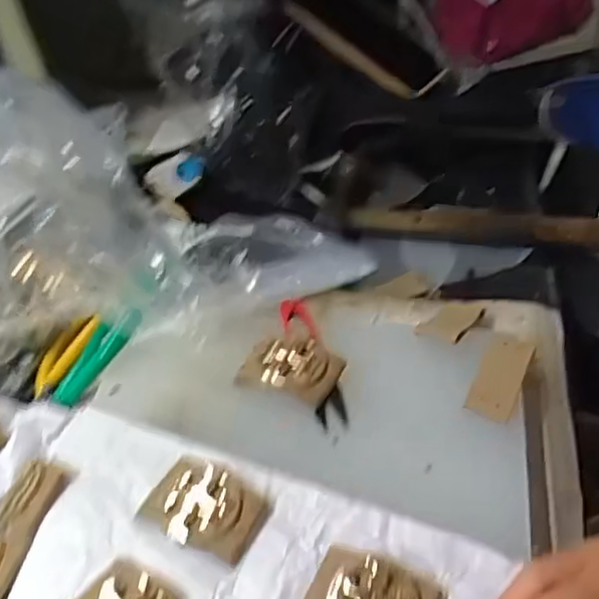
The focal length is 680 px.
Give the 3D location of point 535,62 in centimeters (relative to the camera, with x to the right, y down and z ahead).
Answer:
(25.4, -25.2, 74.3)

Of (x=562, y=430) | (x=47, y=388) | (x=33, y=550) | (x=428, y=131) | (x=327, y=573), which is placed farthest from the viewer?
(x=428, y=131)

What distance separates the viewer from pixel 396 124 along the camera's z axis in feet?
1.969

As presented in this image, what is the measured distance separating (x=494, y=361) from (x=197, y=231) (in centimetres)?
21.8

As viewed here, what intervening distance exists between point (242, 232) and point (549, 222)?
0.241 meters

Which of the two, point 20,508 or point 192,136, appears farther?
point 192,136

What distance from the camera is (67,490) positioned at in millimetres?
380

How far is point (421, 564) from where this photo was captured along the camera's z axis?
1.070ft

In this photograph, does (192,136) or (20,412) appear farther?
(192,136)

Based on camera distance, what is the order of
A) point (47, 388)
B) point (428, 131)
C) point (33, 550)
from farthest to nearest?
point (428, 131), point (47, 388), point (33, 550)

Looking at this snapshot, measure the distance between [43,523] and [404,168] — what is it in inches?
16.39

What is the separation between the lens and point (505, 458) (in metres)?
0.366

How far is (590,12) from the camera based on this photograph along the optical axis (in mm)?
731

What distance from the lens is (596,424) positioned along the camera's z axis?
1.615 feet

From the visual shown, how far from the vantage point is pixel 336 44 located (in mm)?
674

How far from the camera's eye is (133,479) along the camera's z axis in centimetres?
37.4

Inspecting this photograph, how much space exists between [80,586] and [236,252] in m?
0.235

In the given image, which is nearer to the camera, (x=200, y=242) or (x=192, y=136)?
(x=200, y=242)

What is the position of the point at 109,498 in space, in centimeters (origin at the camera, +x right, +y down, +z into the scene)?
(-10.3, 10.9, 37.0)

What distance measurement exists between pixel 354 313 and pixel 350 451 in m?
0.117

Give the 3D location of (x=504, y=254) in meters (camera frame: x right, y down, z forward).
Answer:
(0.163, -0.035, 0.536)

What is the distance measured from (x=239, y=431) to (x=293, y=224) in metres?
0.181

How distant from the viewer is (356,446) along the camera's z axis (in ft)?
1.246
